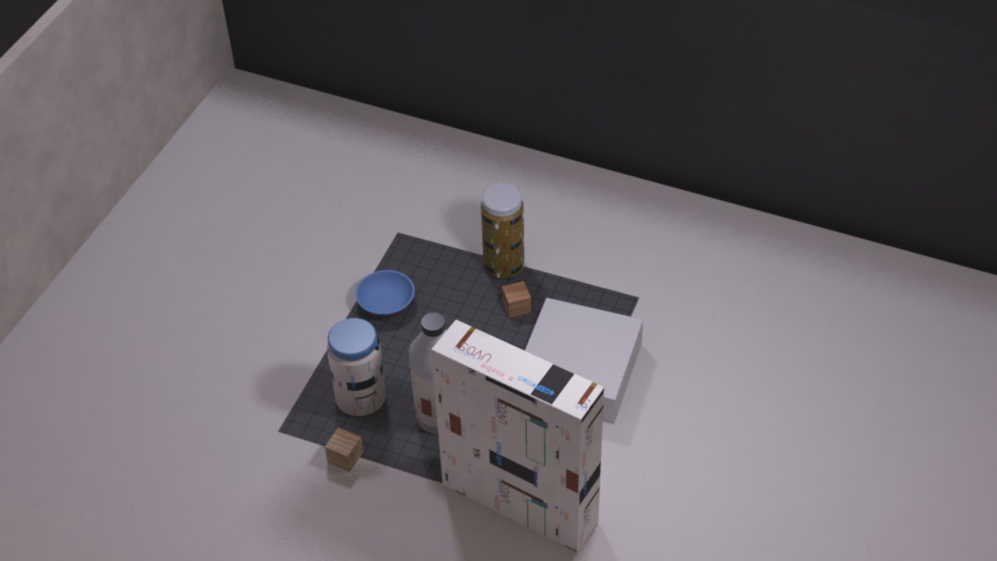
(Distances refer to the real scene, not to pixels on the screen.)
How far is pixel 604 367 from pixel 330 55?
0.776 m

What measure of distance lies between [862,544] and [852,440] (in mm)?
165

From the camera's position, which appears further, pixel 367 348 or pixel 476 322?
pixel 476 322

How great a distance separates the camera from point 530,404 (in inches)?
70.46

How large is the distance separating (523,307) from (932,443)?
1.956ft

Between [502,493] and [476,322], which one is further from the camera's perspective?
[476,322]

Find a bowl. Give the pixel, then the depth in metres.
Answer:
[384, 292], 2.263 metres

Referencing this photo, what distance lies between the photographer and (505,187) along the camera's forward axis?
2.202m

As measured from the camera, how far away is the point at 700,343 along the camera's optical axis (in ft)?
7.185

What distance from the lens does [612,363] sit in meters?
2.099

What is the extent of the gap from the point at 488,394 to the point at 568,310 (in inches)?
14.57

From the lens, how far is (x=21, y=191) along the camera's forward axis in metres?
2.165

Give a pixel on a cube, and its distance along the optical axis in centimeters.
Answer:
(516, 299), 220.9 centimeters

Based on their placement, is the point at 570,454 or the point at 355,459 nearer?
the point at 570,454

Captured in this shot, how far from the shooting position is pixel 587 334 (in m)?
2.135

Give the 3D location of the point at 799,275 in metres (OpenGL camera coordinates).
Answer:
(0.445, 0.008, -2.274)

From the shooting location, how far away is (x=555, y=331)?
214.0cm

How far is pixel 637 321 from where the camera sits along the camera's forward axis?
7.051 ft

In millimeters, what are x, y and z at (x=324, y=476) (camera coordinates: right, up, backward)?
(-232, -262, -2050)
